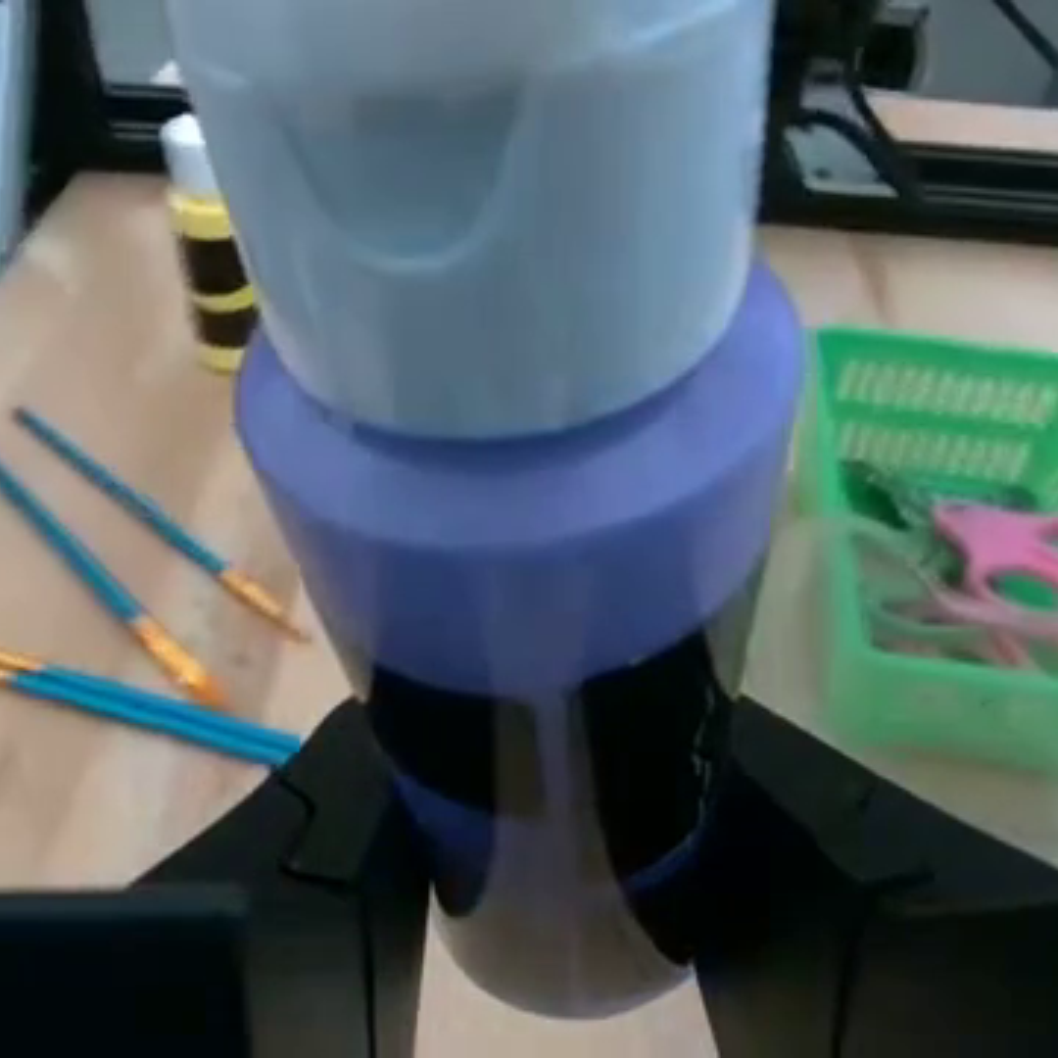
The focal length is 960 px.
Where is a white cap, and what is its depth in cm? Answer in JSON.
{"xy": [189, 186], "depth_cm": 35.1}
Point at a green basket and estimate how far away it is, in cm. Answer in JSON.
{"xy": [974, 415], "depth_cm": 34.8}
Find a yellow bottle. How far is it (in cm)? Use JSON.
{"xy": [221, 292], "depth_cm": 37.8}
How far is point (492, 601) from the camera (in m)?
0.053
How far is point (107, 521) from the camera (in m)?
0.344
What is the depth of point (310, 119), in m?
0.042
